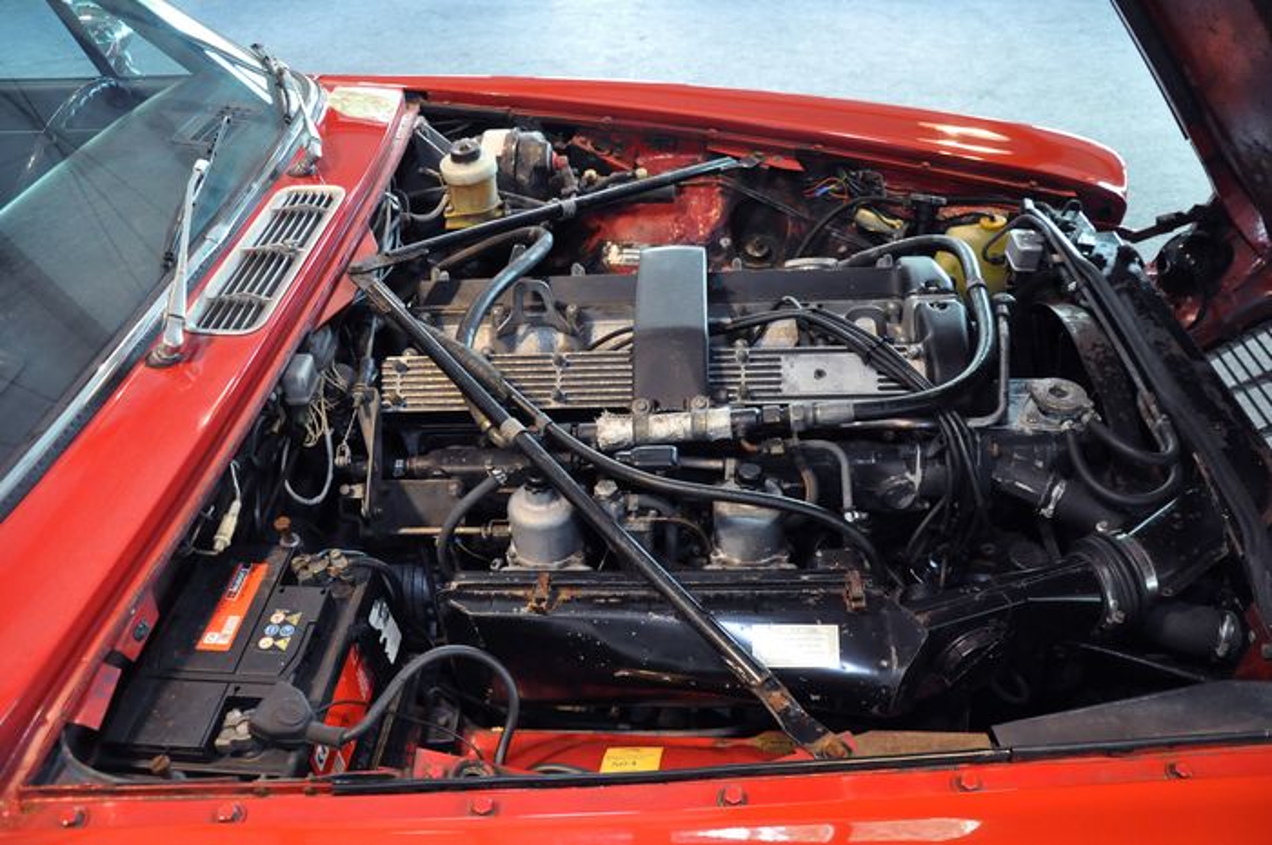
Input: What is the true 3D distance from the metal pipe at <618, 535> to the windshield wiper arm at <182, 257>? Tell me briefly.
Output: Roughly 54 cm in a straight line.
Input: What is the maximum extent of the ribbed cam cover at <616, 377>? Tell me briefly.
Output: About 59 cm.
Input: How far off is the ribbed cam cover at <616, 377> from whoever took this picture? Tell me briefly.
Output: Depth: 143 cm.
